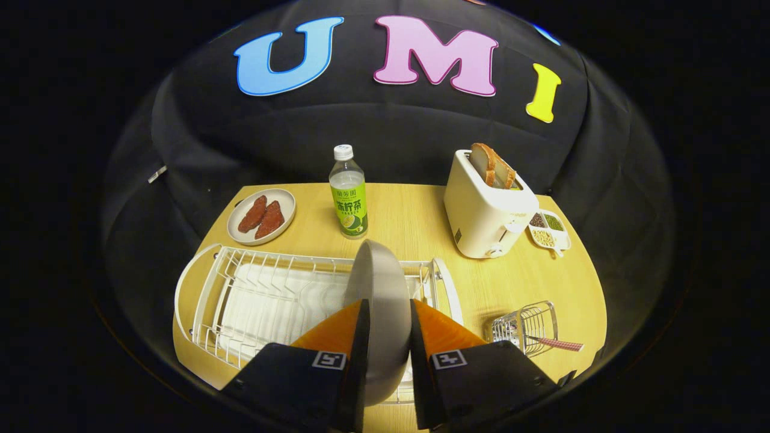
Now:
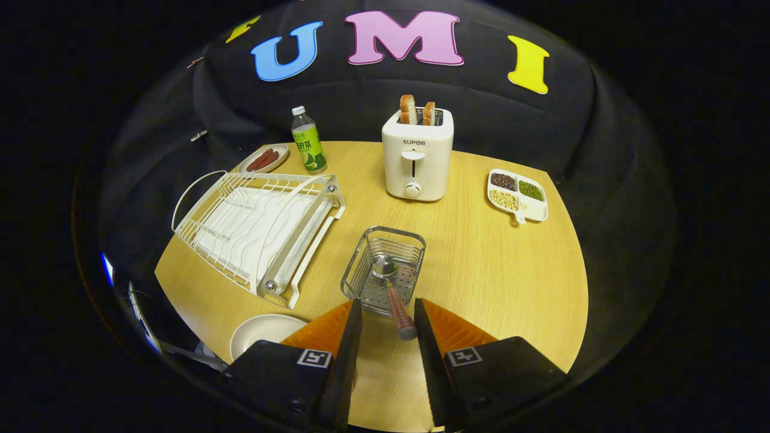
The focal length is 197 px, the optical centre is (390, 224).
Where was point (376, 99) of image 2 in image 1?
[402, 131]
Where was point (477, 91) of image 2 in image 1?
[501, 126]
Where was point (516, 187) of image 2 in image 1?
[545, 223]
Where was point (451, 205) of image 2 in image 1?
[512, 253]
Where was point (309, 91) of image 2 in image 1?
[313, 115]
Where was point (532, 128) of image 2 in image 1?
[536, 156]
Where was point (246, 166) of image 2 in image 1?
[237, 224]
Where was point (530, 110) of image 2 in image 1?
[537, 140]
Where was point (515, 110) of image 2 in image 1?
[526, 143]
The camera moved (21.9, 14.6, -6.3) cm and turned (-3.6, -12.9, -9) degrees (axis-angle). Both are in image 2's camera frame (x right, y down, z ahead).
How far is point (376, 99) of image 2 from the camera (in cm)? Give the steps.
In image 1: (402, 131)
Lens distortion: too large to triangulate
Depth ≈ 49.3 cm
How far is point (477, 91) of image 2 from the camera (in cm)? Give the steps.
In image 1: (501, 126)
Lens distortion: too large to triangulate
Depth ≈ 40.8 cm
